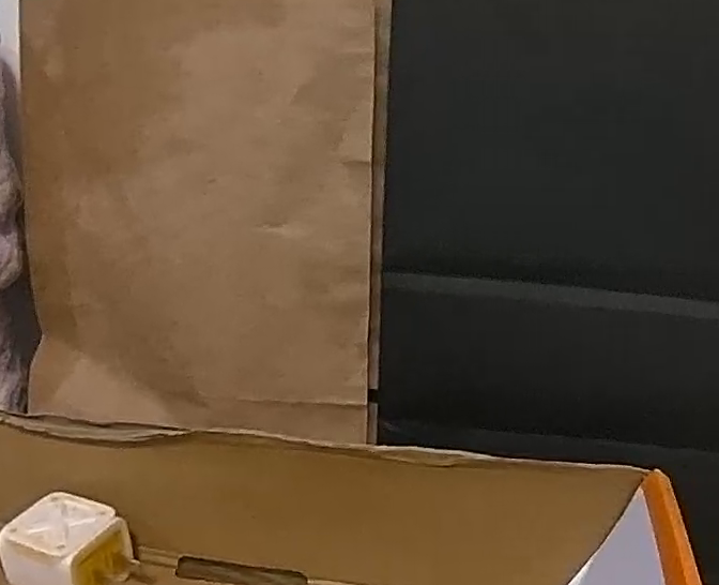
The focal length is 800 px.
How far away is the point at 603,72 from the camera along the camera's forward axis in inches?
10.84

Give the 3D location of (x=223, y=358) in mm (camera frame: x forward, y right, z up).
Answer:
(376, -65, -31)

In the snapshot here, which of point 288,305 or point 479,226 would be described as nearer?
point 479,226

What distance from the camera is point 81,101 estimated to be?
38.8 centimetres

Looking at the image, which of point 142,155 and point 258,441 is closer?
point 258,441

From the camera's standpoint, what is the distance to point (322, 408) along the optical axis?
37.1cm

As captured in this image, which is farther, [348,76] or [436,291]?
[348,76]

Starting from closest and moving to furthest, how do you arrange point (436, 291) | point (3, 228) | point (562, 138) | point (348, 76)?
point (562, 138) → point (436, 291) → point (348, 76) → point (3, 228)

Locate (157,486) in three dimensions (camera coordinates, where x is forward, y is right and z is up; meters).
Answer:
(0.317, -0.085, -0.079)

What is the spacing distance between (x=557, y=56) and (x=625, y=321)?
0.104 metres

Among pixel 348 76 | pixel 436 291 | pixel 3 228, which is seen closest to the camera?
pixel 436 291

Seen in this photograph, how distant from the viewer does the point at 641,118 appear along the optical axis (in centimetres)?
27.6

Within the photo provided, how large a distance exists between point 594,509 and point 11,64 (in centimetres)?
40.1

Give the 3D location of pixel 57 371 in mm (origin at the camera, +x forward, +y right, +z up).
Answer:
(425, -170, -40)

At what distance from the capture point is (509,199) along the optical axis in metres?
0.295

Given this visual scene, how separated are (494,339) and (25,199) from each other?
0.276 m

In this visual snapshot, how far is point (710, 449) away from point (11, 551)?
0.290 meters

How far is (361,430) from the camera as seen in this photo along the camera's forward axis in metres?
0.370

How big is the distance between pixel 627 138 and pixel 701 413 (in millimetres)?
113

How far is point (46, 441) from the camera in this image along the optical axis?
32.2 cm

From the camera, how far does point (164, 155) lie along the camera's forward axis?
370 millimetres

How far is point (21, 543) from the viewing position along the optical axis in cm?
28.7

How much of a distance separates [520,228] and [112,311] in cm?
21.7
